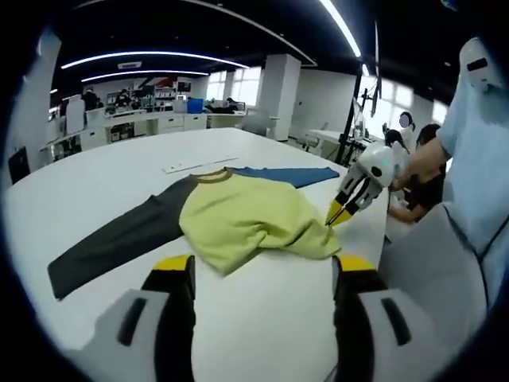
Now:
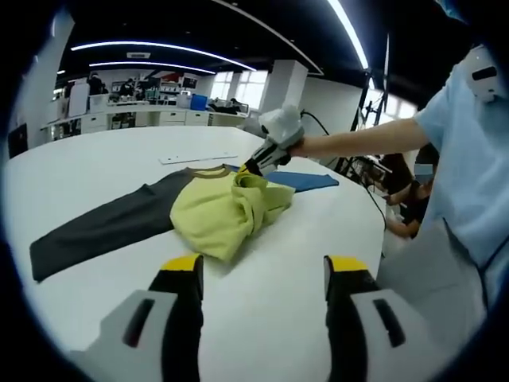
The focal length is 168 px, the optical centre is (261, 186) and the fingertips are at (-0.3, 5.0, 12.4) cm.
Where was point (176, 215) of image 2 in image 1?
[185, 221]
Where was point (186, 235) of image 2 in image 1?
[195, 240]
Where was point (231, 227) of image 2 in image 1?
[238, 229]
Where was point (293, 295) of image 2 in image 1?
[301, 290]
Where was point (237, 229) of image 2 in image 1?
[244, 231]
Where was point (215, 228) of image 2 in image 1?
[222, 232]
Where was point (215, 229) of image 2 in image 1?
[223, 233]
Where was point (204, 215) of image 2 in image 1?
[211, 219]
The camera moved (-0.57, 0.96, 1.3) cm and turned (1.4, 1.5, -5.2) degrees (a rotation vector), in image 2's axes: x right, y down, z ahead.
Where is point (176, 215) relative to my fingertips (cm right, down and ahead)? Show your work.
In image 1: (185, 221)
Lens distortion: small
With the camera's turn undone = (185, 221) rotated by (-1.4, -1.5, 5.2) degrees = (176, 218)
Parallax in y = 218 - 215 = 3 px, too small to triangulate
Depth ≈ 25.9 cm
Right of the camera ≈ -14.5 cm
Down from the camera ≈ 5.0 cm
From the fingertips = (right, down, depth) - fingertips = (-14.5, 5.0, 25.9) - (-0.3, 5.0, 12.4) = (-14.2, 0.0, 13.5) cm
Would the fingertips close on that exact spot? no
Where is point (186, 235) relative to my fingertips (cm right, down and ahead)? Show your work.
In image 1: (195, 240)
Lens distortion: small
With the camera's turn undone = (195, 240) rotated by (-1.4, -1.5, 5.2) degrees = (184, 239)
Parallax in y = 239 - 235 = 4 px, too small to triangulate
Depth ≈ 22.2 cm
Right of the camera ≈ -11.1 cm
Down from the camera ≈ 7.2 cm
From the fingertips = (right, down, depth) - fingertips = (-11.1, 7.2, 22.2) - (-0.3, 5.0, 12.4) = (-10.8, 2.2, 9.8) cm
Would the fingertips close on that exact spot? no
